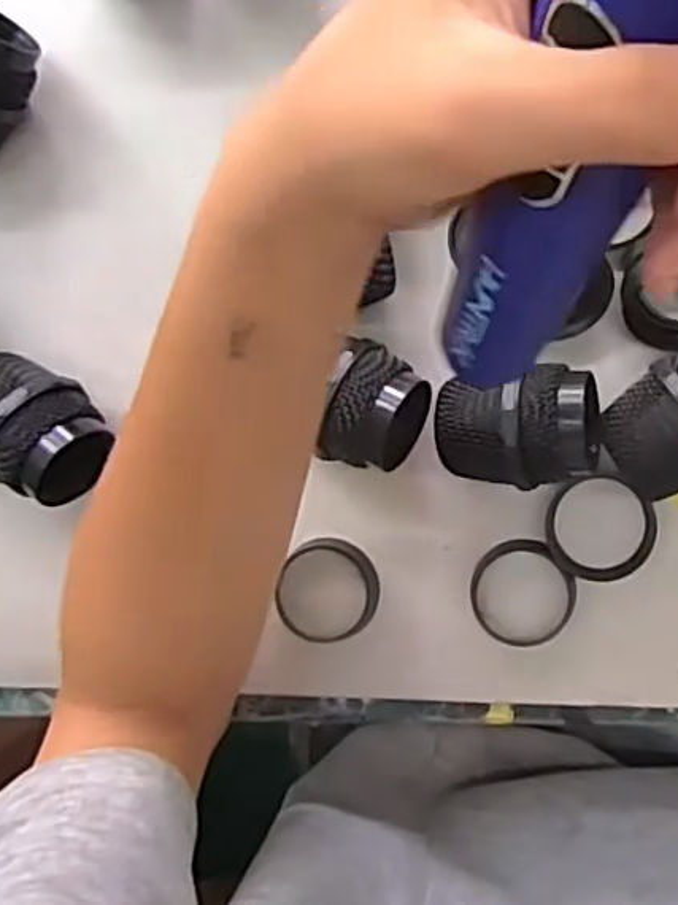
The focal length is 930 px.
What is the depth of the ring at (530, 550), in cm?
38.6
